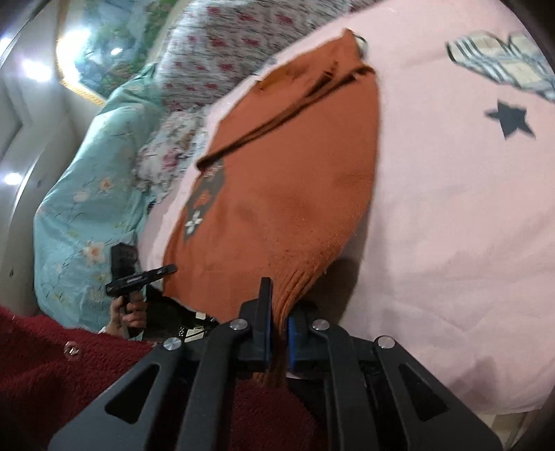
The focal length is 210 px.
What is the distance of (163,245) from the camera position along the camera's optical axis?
53.5cm

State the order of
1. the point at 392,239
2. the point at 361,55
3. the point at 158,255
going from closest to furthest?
the point at 392,239 < the point at 361,55 < the point at 158,255

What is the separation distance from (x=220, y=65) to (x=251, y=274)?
0.73 metres

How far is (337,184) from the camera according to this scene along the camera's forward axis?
0.537ft

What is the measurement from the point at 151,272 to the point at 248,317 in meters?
0.38

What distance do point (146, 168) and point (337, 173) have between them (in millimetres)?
885

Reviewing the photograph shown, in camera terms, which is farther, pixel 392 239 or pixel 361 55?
pixel 361 55

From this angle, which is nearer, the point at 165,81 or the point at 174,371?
the point at 174,371

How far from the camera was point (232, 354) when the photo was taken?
0.07 m

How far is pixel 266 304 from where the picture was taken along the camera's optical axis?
0.09 meters

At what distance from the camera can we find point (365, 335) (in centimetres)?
11.4

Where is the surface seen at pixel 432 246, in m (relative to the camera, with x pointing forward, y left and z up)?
(0.104, -0.096, -0.011)

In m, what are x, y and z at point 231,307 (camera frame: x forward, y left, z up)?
(0.213, 0.047, -0.084)

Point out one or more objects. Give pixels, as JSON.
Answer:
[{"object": "teal quilt", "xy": [86, 194]}, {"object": "sweater", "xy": [295, 191]}]

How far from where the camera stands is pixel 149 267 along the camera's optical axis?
566mm

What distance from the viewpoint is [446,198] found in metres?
0.10

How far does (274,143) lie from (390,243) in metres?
0.23

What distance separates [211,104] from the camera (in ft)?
2.55
